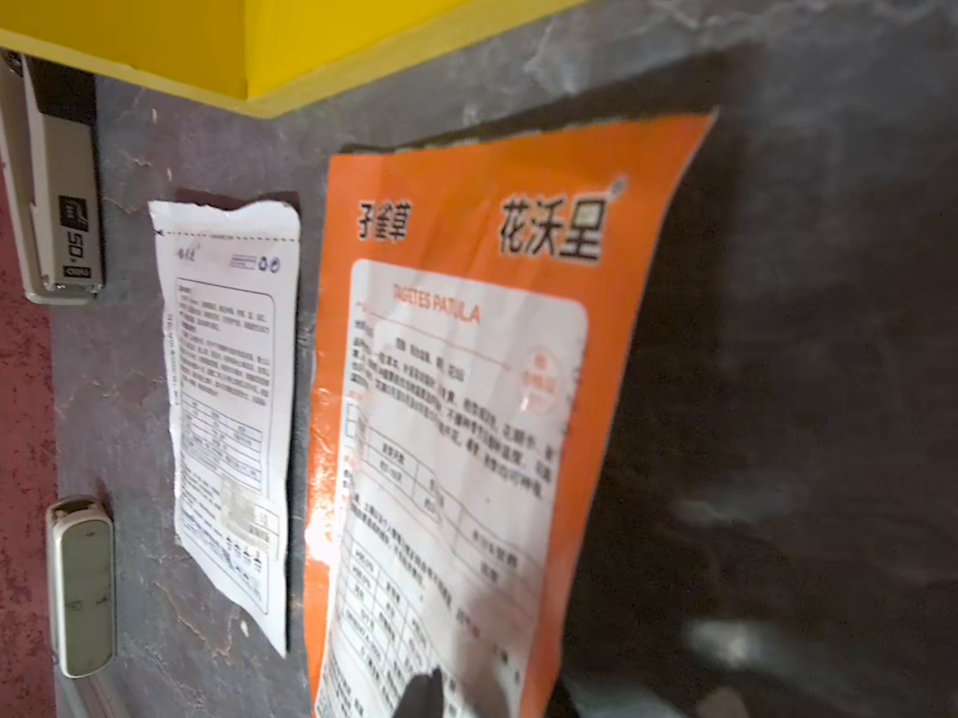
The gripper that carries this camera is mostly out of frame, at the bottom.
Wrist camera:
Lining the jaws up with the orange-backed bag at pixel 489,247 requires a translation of zero centimetres right and seven centimetres up.
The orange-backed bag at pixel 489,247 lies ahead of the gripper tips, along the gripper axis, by four centimetres.
